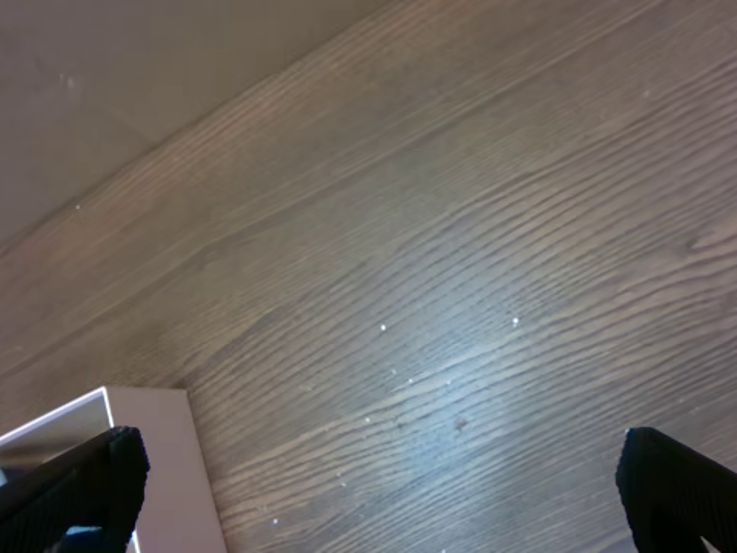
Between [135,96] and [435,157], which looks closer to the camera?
[435,157]

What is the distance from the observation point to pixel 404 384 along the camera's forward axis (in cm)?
43.0

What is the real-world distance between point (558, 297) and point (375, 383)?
6.75 inches

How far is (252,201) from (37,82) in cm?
21.9

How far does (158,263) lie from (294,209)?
164 mm

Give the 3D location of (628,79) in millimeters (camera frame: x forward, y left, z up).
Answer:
(437, -232, 176)

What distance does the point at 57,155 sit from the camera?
1.760 ft

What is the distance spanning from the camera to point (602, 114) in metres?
0.437

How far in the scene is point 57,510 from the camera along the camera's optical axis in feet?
0.237

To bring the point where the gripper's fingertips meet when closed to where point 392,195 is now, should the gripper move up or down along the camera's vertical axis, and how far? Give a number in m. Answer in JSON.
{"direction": "up", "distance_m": 0.112}

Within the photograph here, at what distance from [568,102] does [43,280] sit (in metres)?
0.602

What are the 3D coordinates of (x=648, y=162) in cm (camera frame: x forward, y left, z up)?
(41.5, -23.7, 9.7)

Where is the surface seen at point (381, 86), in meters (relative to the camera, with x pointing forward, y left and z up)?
(0.512, -0.014, 0.195)

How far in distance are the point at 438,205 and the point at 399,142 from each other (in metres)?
0.079

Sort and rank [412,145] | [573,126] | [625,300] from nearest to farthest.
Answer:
[625,300] < [573,126] < [412,145]

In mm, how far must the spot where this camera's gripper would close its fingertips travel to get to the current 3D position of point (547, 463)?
336

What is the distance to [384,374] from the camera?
1.435ft

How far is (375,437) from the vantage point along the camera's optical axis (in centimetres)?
42.6

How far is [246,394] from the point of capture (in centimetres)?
47.2

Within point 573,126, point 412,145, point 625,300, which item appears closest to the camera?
point 625,300

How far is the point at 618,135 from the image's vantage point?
42.8cm

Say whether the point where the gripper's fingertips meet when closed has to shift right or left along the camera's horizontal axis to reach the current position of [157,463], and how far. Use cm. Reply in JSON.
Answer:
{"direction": "left", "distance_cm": 17.5}

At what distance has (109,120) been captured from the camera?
52.6cm

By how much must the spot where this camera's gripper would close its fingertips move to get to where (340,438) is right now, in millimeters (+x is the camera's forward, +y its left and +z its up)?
(340, 26, -107)

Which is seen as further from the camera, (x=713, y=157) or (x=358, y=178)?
(x=358, y=178)

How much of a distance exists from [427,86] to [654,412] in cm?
35.4
